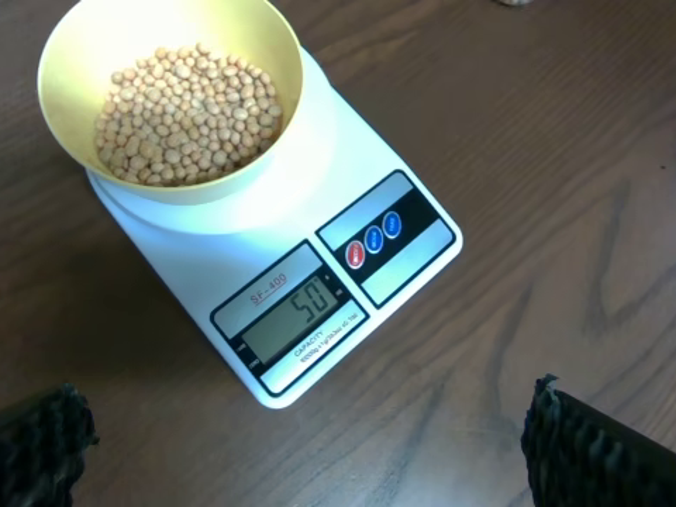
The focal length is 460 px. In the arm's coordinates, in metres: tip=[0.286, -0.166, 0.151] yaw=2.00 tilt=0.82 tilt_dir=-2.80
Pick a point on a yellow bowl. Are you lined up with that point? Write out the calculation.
Yellow bowl: at (109, 33)
Going straight down, the gripper lands at: (281, 422)
Offset right in the picture ≈ -0.096 m
Offset up in the picture ≈ 0.181 m
Picture right, in the arm's axes = (cos(yaw), sin(yaw)) = (cos(2.00), sin(2.00)) = (-0.416, 0.909)
Picture up, in the arm's axes = (-sin(yaw), cos(yaw)) = (-0.909, -0.416)
Move = offset right × picture right + offset up × picture up = -0.096 × (-0.416, 0.909) + 0.181 × (-0.909, -0.416) = (-0.125, -0.163) m
Goal = tip + move = (0.286, -0.166) + (-0.125, -0.163) = (0.161, -0.329) m
Length of the move = √((-0.125)² + (-0.163)²) = 0.205 m
Lined up (within 0.02 m)? 0.205 ≥ 0.02, so no
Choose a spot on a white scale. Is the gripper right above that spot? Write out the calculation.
White scale: at (290, 261)
Going straight down, the gripper lands at: (281, 422)
Offset right in the picture ≈ 0.001 m
Offset up in the picture ≈ 0.082 m
Picture right, in the arm's axes = (cos(yaw), sin(yaw)) = (cos(2.00), sin(2.00)) = (-0.416, 0.909)
Picture up, in the arm's axes = (-sin(yaw), cos(yaw)) = (-0.909, -0.416)
Move = offset right × picture right + offset up × picture up = 0.001 × (-0.416, 0.909) + 0.082 × (-0.909, -0.416) = (-0.075, -0.033) m
Goal = tip + move = (0.286, -0.166) + (-0.075, -0.033) = (0.211, -0.199) m
Length of the move = √((-0.075)² + (-0.033)²) = 0.082 m
Lined up (within 0.02 m)? 0.082 ≥ 0.02, so no
